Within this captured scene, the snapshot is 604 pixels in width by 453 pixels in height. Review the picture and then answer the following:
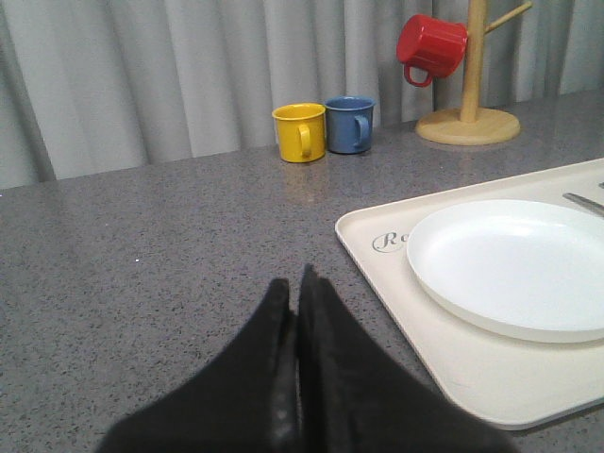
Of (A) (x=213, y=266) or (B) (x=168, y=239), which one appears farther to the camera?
(B) (x=168, y=239)

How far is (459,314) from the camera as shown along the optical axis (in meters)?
0.339

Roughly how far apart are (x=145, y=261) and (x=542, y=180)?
441 mm

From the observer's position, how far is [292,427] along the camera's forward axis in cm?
6.9

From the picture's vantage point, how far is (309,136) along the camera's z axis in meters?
0.635

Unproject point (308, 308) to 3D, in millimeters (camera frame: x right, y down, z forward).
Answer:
(1, 24, 109)

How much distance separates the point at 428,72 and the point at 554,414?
19.63 inches

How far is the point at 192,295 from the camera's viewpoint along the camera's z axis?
0.403m

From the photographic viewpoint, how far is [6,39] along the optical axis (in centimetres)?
61.0

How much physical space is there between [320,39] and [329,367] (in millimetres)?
689

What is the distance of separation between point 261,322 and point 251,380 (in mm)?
24

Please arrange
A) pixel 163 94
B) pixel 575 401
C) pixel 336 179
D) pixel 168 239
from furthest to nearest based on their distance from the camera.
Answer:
pixel 163 94 > pixel 336 179 > pixel 168 239 > pixel 575 401

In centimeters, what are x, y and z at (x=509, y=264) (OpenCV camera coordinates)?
(17.6, 5.1, 39.8)

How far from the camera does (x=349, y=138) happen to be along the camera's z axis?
0.662m

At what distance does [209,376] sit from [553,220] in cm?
43.9

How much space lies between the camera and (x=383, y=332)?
1.127 feet

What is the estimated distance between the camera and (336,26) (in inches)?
27.58

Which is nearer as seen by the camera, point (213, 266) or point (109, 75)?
point (213, 266)

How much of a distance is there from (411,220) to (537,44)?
508 mm

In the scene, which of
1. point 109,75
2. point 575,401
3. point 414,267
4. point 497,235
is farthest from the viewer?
point 109,75

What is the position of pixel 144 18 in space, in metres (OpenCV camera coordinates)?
(-0.215, -0.254, 0.634)

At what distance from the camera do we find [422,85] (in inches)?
26.69
